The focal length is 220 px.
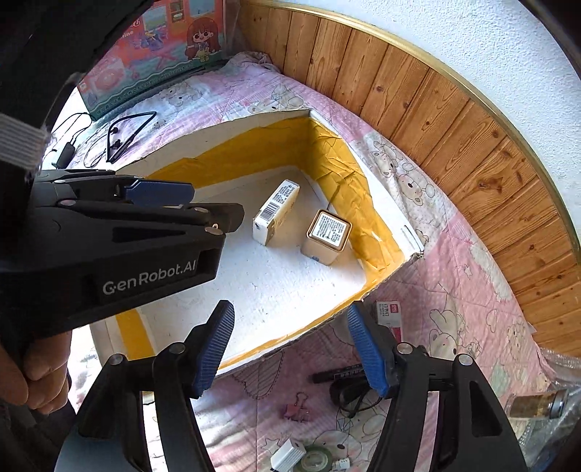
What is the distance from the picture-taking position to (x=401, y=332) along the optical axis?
25.1cm

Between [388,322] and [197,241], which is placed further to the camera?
[388,322]

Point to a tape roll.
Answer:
[316,459]

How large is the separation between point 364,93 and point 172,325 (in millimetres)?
557

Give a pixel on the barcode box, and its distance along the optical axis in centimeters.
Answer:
(276,212), 25.6 centimeters

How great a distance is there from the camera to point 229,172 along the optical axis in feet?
0.96

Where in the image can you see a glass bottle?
[537,403]

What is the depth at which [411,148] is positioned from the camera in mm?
397

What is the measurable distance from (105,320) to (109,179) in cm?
12.9

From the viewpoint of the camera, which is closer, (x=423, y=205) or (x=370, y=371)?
(x=370, y=371)

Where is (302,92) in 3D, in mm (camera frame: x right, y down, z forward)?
(29, -364, 440)

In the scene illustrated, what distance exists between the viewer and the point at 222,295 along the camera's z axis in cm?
26.4

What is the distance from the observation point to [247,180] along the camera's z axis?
1.066 ft

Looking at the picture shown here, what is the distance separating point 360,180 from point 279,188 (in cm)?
10.0

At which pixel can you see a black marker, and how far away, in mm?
(338, 374), 232 mm

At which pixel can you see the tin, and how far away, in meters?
[327, 236], 0.257 meters

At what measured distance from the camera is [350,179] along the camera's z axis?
0.821 ft

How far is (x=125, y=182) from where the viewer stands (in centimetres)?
10.6

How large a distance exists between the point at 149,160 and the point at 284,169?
20.8 centimetres

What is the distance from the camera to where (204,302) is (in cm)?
25.7

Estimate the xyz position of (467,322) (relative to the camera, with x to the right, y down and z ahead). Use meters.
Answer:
(0.316, 0.137, 0.288)

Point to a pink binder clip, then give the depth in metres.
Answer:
(298, 410), 0.218 metres

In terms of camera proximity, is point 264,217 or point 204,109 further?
point 204,109
